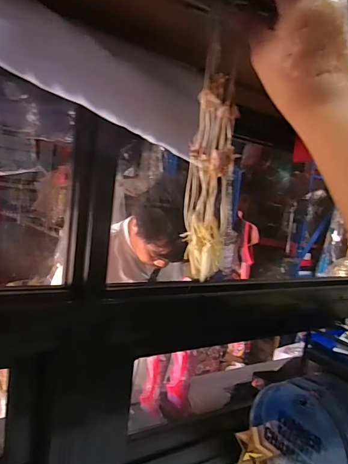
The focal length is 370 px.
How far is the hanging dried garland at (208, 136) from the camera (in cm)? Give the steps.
Edge pixels: (216, 19), (203, 281)
Physical size ≈ 24.7 cm
Apparent size = sqrt((216 - 203)^2 + (281 - 19)^2) = 262 px
Depth = focal length * physical size / apparent size = 370 * 24.7 / 262 = 34.9 cm
